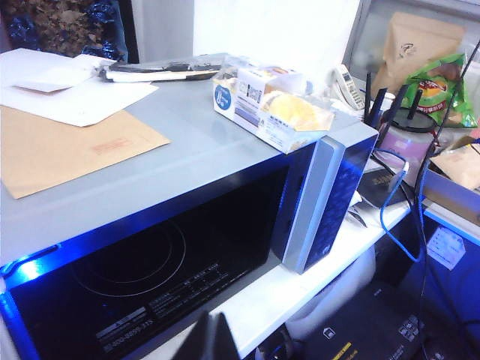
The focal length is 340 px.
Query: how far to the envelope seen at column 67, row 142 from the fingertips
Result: I estimate 28.5cm.
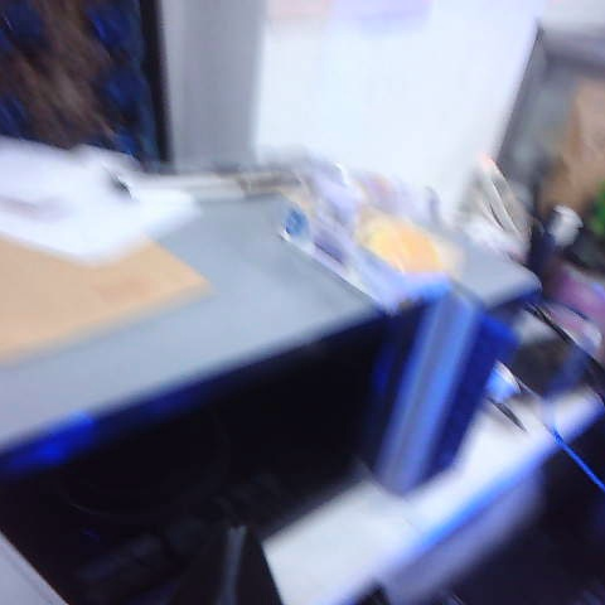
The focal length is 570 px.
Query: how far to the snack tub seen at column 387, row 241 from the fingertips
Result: I estimate 32.5cm.
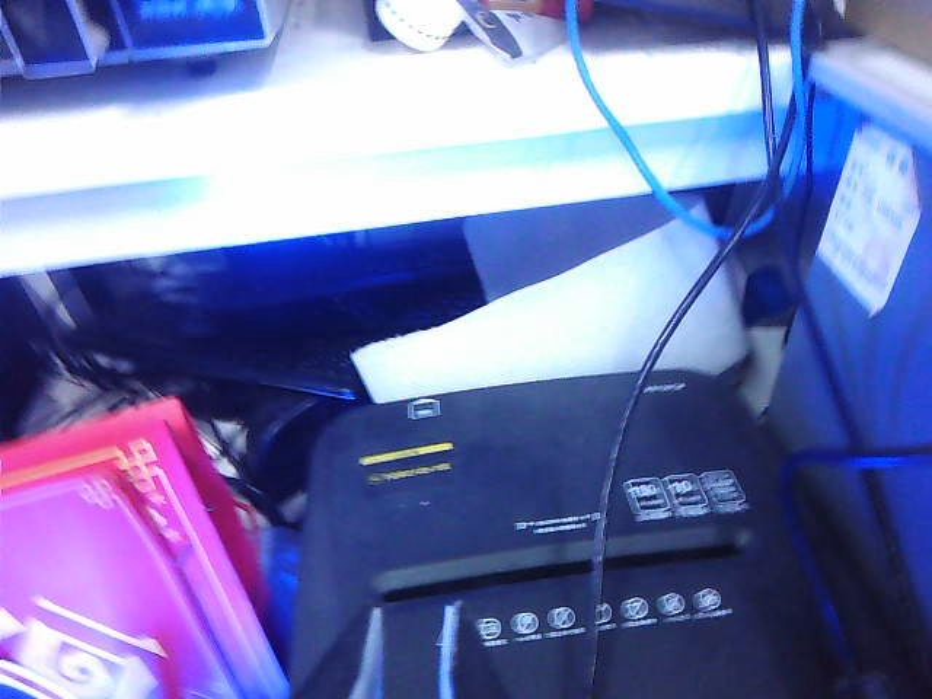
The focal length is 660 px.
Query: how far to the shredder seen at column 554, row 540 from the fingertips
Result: I estimate 33.7cm.
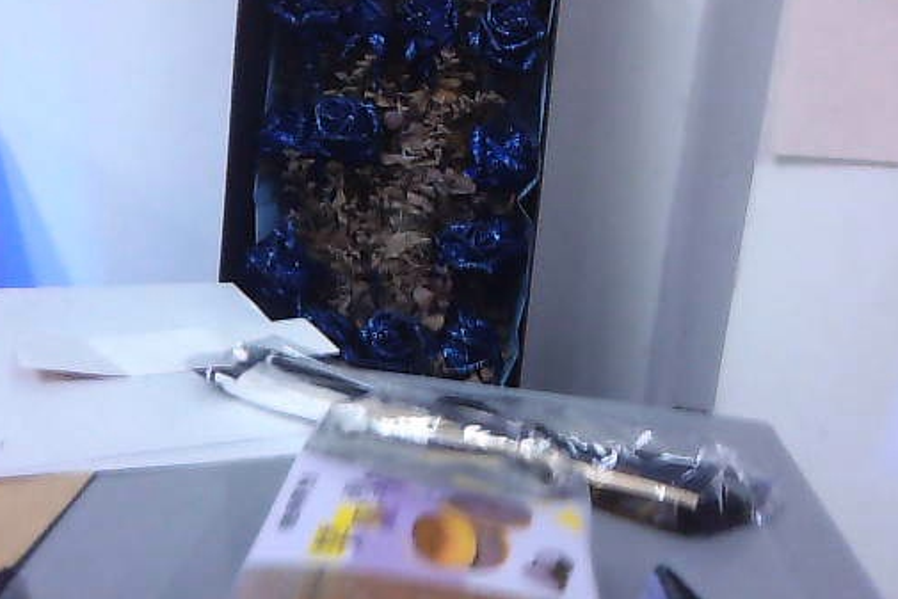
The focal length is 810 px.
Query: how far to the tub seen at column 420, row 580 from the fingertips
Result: I estimate 5.2cm.
